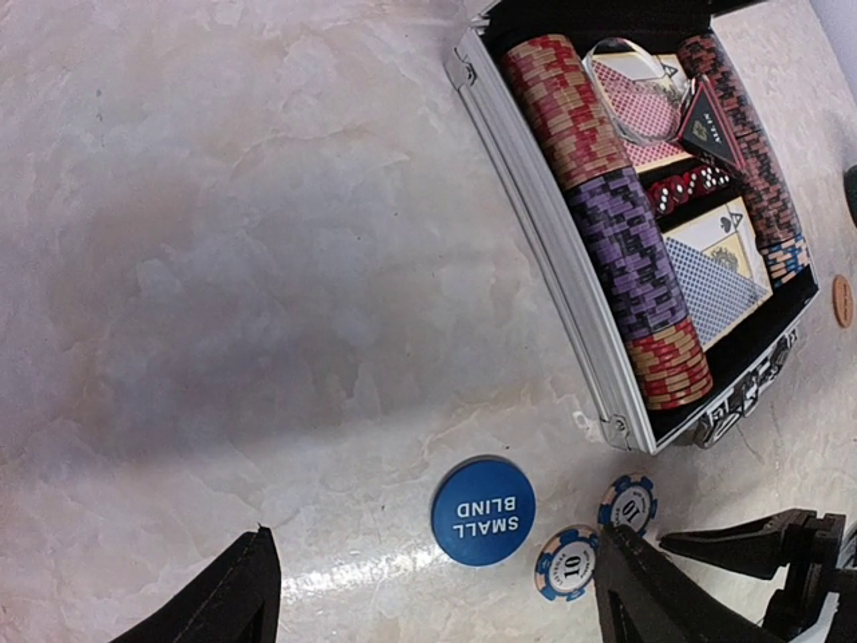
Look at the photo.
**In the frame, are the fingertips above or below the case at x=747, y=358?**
below

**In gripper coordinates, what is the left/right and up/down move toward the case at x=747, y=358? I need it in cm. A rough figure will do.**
right: 17 / down: 2

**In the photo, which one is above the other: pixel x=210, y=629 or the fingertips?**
the fingertips

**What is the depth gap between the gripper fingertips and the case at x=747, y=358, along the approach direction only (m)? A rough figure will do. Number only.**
0.12

